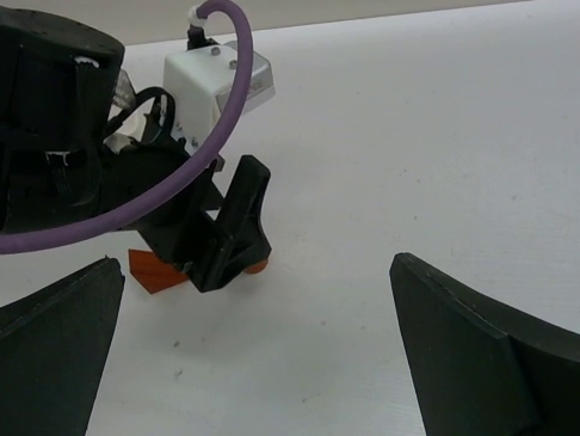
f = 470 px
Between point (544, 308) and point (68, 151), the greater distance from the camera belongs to point (544, 308).
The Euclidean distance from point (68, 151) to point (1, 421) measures 17.3 cm.
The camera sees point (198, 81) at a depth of 25.9 cm.
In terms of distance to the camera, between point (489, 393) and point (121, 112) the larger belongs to point (121, 112).
